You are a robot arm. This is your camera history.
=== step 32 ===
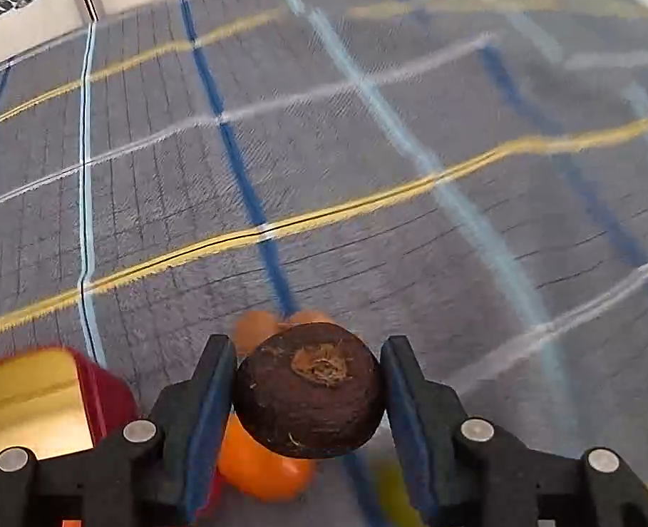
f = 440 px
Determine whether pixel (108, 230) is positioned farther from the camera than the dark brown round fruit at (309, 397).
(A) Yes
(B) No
(A)
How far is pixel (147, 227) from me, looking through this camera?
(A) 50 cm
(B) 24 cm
(B)
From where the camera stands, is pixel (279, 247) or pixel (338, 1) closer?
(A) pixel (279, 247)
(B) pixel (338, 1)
(A)
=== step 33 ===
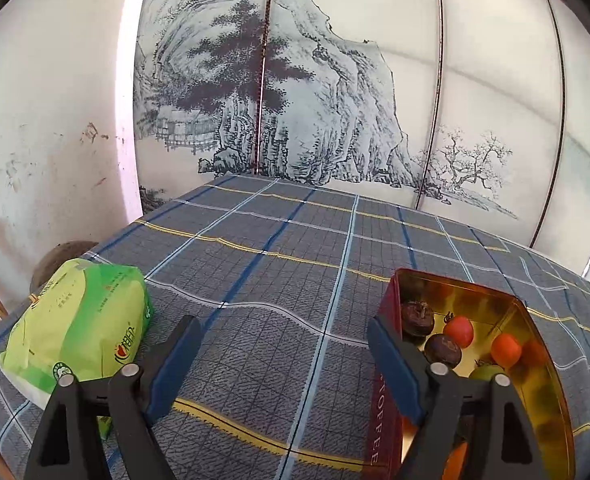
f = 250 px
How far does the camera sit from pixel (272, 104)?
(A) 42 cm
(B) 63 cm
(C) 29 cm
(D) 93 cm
(B)
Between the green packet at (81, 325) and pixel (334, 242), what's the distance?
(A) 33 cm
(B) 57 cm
(A)
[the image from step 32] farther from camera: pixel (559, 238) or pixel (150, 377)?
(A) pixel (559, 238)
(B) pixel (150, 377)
(A)
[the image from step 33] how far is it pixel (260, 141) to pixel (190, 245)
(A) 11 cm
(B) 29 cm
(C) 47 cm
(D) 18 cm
(C)
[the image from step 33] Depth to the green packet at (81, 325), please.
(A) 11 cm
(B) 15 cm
(A)
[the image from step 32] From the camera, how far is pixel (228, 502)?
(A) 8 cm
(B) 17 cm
(B)
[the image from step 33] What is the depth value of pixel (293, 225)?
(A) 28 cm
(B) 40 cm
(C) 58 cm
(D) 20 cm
(B)
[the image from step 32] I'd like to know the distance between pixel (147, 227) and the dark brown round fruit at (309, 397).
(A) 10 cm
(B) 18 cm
(B)
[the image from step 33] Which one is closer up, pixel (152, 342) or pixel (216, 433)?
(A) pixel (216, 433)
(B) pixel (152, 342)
(A)
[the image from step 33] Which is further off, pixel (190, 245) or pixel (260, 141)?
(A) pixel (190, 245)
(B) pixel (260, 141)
(B)
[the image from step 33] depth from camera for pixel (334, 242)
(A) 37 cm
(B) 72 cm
(A)
